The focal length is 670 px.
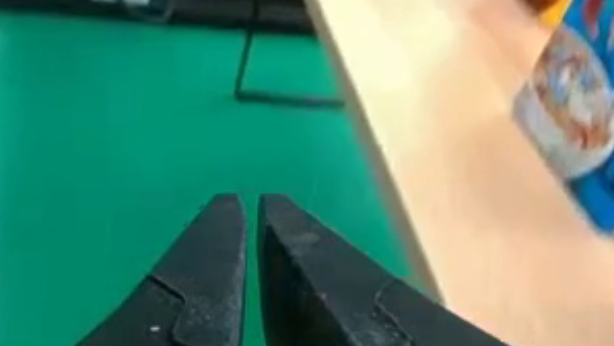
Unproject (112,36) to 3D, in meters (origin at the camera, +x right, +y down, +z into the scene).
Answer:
(-0.158, -0.111, 0.520)

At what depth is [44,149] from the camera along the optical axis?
0.408 metres

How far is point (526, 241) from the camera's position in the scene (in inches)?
9.40

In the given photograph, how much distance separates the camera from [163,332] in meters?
0.063

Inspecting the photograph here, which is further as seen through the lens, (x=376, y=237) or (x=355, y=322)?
(x=376, y=237)

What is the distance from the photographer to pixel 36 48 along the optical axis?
19.01 inches

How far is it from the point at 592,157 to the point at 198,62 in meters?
0.337

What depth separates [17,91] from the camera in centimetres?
44.2

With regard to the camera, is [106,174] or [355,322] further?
[106,174]

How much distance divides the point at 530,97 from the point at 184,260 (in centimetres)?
23.7

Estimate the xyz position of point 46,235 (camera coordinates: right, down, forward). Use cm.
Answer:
(-14.6, 3.6, 36.2)

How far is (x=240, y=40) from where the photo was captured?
22.15 inches

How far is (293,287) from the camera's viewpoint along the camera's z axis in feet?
0.268

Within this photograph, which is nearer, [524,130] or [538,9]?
[524,130]

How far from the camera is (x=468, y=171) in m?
0.260

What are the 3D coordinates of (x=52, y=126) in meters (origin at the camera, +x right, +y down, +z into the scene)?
(-0.170, -0.030, 0.426)

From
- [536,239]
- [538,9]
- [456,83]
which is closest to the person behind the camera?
[536,239]

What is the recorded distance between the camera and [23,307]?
0.327 metres

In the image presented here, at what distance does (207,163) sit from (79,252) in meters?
0.111

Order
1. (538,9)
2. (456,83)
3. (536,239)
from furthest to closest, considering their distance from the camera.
(538,9)
(456,83)
(536,239)

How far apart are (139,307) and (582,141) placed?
0.740 feet

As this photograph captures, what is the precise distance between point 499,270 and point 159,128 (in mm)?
286

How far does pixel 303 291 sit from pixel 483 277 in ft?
0.505
